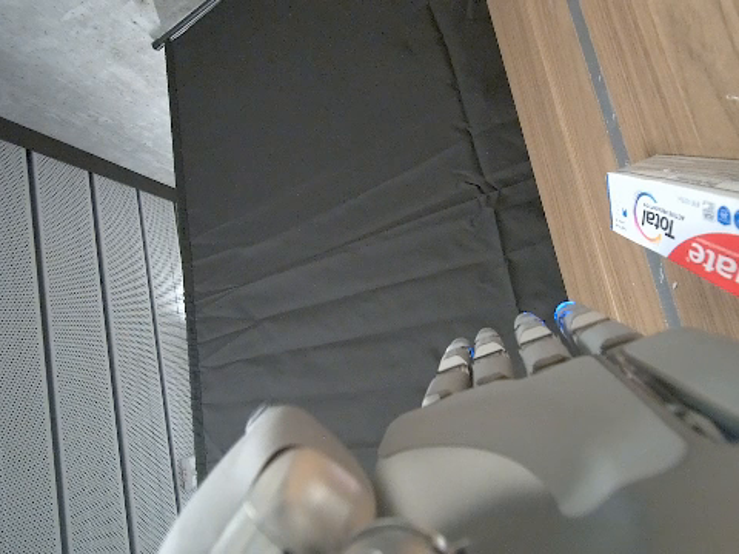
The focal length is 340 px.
| closest to lens, point column 284, row 260 or point column 19, row 130 | point column 284, row 260 |
| sensor-to-point column 496, row 140 distance (cm) | 61 |
| range to point column 19, row 131 (cm) | 134 |
| depth at point column 280, row 94 (cm) | 87 |
| depth of point column 91, row 422 (cm) | 129 |
| depth to point column 42, row 125 (cm) | 137 |
